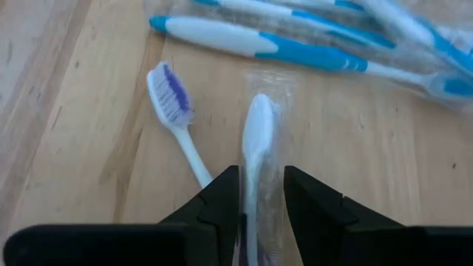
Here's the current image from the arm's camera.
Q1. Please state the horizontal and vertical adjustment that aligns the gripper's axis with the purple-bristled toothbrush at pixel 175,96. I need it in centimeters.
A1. left: 3.9; up: 3.3

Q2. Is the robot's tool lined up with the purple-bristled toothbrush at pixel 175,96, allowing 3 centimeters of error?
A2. No.

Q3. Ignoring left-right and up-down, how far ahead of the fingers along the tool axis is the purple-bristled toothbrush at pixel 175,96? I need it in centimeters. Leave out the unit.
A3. 1.4

